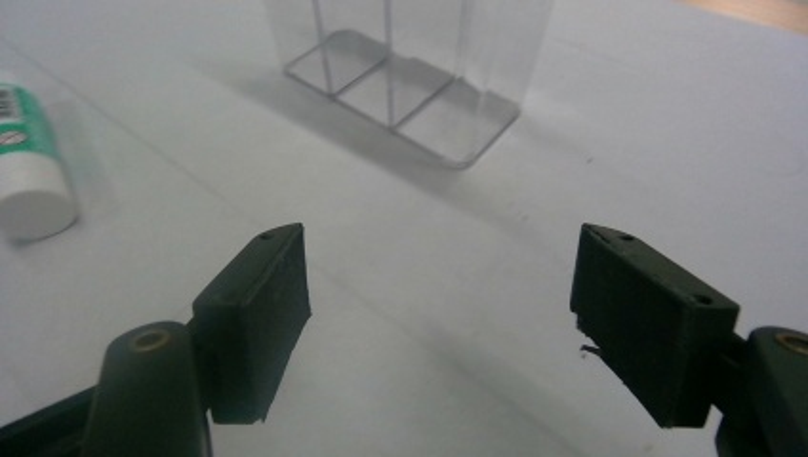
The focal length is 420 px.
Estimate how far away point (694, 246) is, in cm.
17.1
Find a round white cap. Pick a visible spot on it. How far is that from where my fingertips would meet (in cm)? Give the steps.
Where the fingertips would meet: pixel (436, 252), depth ≈ 11.2 cm
Round white cap: pixel (37, 204), depth ≈ 16.1 cm
Forward = object depth - fingertip depth = 16.1 - 11.2 = 4.9 cm
Right of the fingertips ≈ -15.2 cm
Down from the fingertips ≈ -1.6 cm
Distance = √(forward² + right² + down²) = √(4.9² + (-15.2)² + (-1.6)²) = 16.1 cm
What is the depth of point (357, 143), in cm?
20.5
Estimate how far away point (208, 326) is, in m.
0.07
